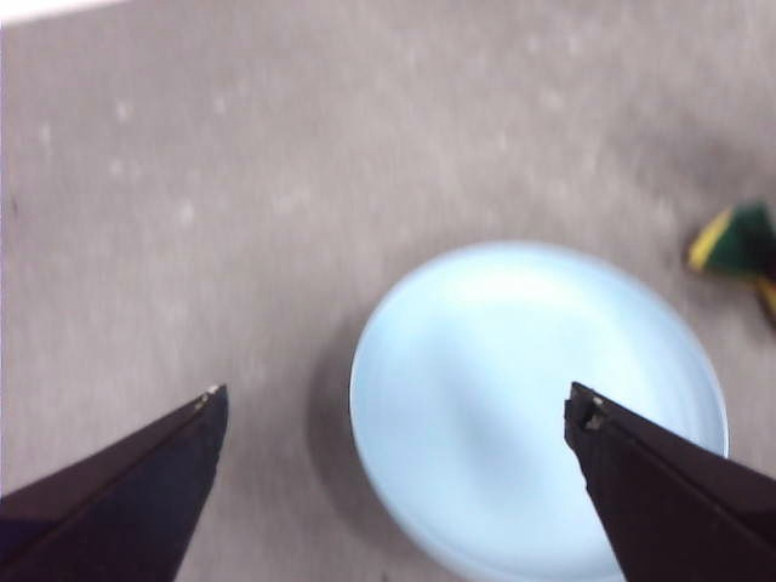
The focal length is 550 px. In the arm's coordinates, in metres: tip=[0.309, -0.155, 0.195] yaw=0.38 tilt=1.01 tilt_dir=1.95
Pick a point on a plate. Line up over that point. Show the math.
Plate: at (473, 351)
Spot straight below the gripper: (403, 567)
Gap right in the picture ≈ 0.045 m
Gap up in the picture ≈ 0.119 m
Picture right, in the arm's axes = (cos(yaw), sin(yaw)) = (cos(0.38), sin(0.38)) = (0.929, 0.371)
Picture up, in the arm's axes = (-sin(yaw), cos(yaw)) = (-0.371, 0.929)
Move = gap right × picture right + gap up × picture up = 0.045 × (0.929, 0.371) + 0.119 × (-0.371, 0.929) = (-0.002, 0.127) m
New position = tip + move = (0.309, -0.155) + (-0.002, 0.127) = (0.307, -0.028) m
Distance to move = √((-0.002)² + 0.127²) = 0.127 m
Lined up already (within 0.02 m)? 0.127 ≥ 0.02, so no
